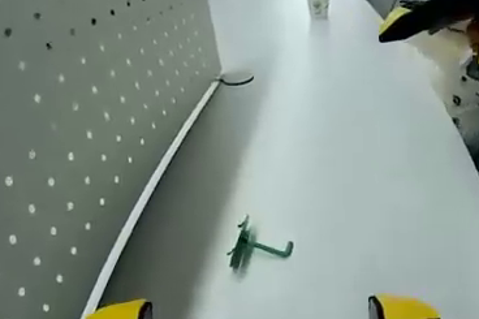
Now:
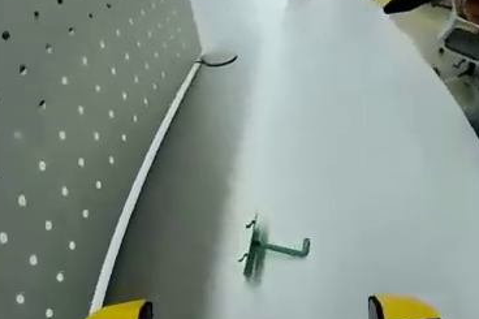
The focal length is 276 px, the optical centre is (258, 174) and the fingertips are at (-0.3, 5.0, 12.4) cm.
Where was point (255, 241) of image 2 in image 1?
[243, 238]
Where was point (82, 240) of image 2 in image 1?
[84, 247]
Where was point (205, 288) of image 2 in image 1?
[196, 279]
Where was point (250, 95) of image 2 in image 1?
[261, 113]
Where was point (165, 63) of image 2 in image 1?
[185, 80]
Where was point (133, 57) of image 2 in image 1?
[155, 74]
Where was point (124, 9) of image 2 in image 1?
[149, 30]
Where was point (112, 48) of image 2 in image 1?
[135, 64]
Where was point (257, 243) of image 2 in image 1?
[244, 240]
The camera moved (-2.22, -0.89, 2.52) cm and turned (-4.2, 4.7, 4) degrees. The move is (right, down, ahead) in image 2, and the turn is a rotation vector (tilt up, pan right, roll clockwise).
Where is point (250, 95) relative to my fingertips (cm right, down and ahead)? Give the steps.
Same point in image 1: (261, 113)
Lens distortion: small
With the camera's turn undone = (261, 113) rotated by (4.2, -4.7, -4) degrees = (233, 92)
Parallax in x = 233 - 250 = -17 px
Pixels from centre = 233 - 258 = -25 px
Depth = (focal length * move right - pixels from centre * move ahead) / parallax = (276 * (-2.22) - (-25) * 2.52) / (-17) = (-612.72 - (-63)) / (-17) = -549.72 / (-17) = 32.3 cm
Right of the camera ~ -0.9 cm
Down from the camera ~ -9.5 cm
From the fingertips = (right, down, depth) - fingertips = (-0.9, -9.5, 32.3) - (-0.3, 5.0, 12.4) = (-0.6, -14.5, 19.9) cm
Between the fingers? no
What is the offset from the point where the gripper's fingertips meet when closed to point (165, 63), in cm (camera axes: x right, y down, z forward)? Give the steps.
Same point in image 1: (185, 80)
Lens distortion: too large to triangulate
Depth by eye ~ 28.4 cm
Right of the camera ~ -10.5 cm
Down from the camera ~ -12.6 cm
From the fingertips = (right, down, depth) - fingertips = (-10.5, -12.6, 28.4) - (-0.3, 5.0, 12.4) = (-10.2, -17.6, 16.0) cm
Between the fingers? no
